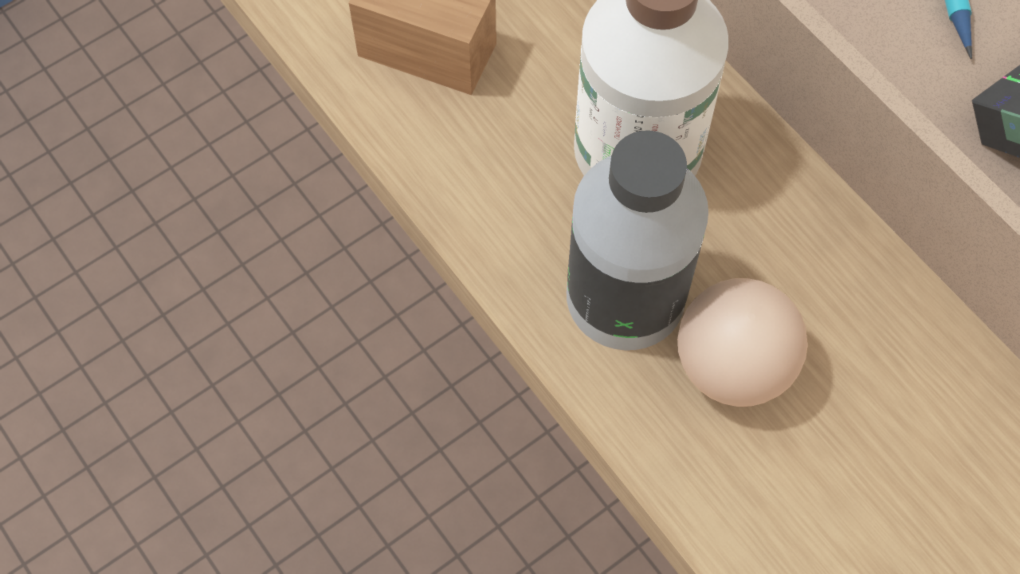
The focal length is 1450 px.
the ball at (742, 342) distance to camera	61.2 cm.
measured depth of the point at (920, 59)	73.2 cm.
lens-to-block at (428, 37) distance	69.5 cm.
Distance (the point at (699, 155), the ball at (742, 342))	11.5 cm.
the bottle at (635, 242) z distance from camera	58.3 cm.
